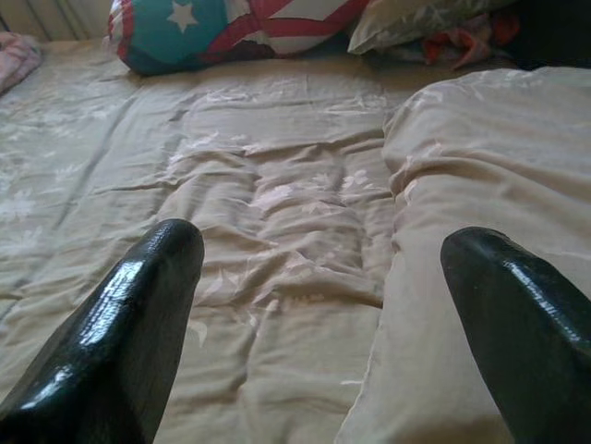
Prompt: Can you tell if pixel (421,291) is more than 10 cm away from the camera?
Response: Yes

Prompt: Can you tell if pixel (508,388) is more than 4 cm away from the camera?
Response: Yes

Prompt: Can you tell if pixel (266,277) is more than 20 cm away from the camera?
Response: Yes

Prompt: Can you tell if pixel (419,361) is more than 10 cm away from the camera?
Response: Yes

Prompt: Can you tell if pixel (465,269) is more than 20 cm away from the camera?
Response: No

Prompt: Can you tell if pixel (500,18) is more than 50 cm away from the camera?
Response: Yes

